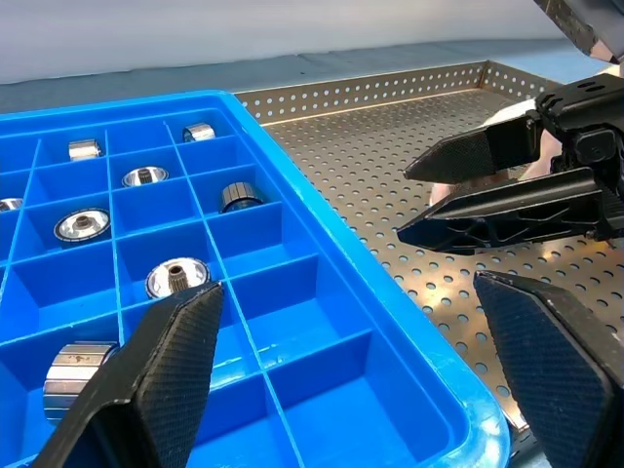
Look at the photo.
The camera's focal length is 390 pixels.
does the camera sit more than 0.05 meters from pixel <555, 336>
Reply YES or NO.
YES.

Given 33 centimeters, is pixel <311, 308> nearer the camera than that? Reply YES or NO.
YES.

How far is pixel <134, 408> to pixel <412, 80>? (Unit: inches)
The distance is about 21.8 inches.

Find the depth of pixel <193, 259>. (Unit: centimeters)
The depth is 21.4 centimeters.

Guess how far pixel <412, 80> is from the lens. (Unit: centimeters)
Roughly 52.8 centimeters.

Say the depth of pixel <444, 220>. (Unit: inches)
Somewhere near 5.8 inches.

